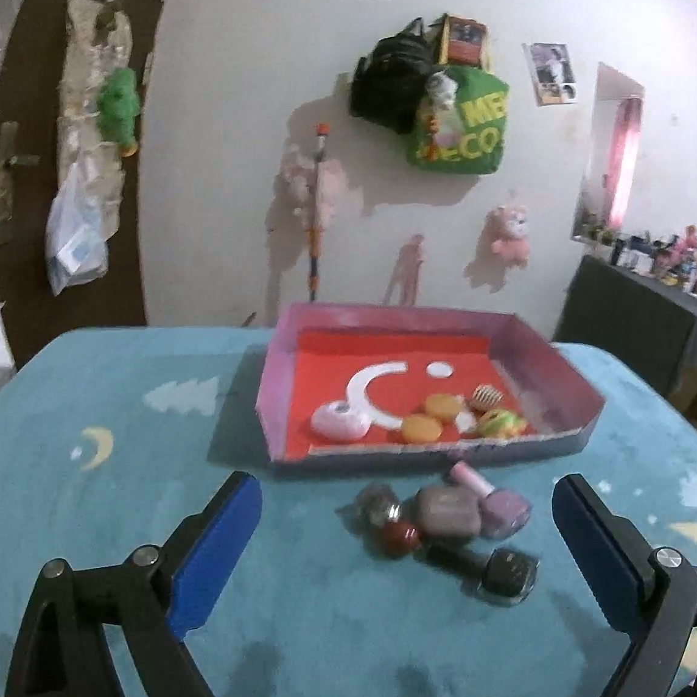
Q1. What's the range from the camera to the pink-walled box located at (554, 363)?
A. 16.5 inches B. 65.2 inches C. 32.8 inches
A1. A.

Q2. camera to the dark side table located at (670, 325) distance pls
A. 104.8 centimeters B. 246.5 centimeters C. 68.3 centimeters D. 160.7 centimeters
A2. A.

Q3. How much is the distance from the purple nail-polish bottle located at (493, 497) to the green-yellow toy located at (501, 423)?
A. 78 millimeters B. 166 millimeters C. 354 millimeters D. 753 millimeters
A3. A.

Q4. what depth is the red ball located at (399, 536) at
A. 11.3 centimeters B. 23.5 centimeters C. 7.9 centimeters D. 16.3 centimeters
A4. B.

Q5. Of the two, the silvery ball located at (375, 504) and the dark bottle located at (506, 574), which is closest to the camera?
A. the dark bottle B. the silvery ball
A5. A.

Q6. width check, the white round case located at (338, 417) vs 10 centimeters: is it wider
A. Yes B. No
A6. B.

